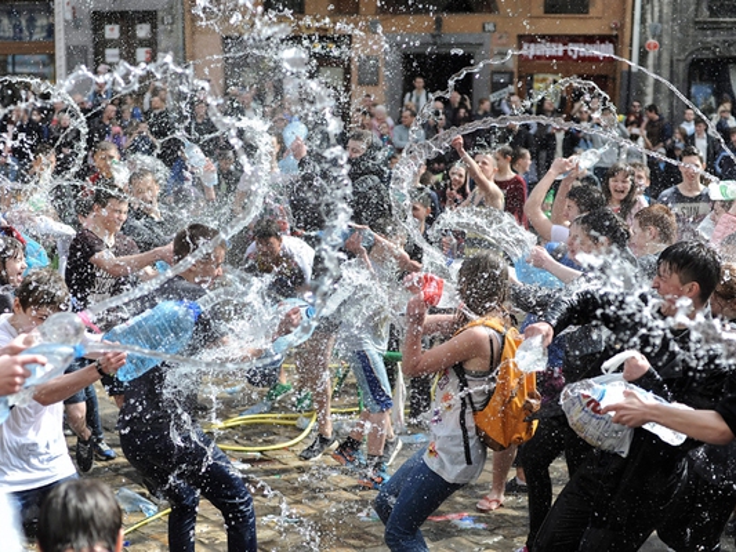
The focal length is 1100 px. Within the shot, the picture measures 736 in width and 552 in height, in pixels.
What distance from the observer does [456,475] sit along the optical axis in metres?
4.73

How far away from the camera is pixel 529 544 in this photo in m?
5.42

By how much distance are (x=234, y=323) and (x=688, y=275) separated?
224cm

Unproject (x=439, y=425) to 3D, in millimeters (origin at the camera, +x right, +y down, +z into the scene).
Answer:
(318, 663, 4860)

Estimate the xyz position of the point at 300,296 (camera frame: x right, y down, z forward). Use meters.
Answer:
(-0.41, 0.12, 6.67)

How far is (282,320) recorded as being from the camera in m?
5.65

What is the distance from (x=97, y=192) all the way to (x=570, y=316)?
4.29 metres

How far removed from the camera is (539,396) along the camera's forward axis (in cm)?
508

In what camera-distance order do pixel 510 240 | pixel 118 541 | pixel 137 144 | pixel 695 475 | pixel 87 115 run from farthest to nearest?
pixel 87 115
pixel 137 144
pixel 510 240
pixel 695 475
pixel 118 541

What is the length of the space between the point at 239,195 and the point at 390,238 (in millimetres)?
3237

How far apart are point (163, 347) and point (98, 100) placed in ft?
48.9

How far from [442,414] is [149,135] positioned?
9.11 meters

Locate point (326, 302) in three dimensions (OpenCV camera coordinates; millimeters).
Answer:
(-249, 162, 6570)

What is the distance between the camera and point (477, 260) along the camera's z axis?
4.92 m

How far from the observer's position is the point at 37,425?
14.6ft

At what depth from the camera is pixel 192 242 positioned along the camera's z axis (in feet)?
17.3

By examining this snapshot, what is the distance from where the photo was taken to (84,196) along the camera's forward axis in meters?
8.90

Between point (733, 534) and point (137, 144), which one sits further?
point (137, 144)

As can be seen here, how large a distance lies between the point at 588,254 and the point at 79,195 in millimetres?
5342

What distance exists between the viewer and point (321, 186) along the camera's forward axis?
9.98 meters

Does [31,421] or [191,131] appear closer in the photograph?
[31,421]

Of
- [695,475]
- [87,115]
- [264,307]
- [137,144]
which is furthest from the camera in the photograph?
[87,115]

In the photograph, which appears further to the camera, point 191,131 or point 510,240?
point 191,131
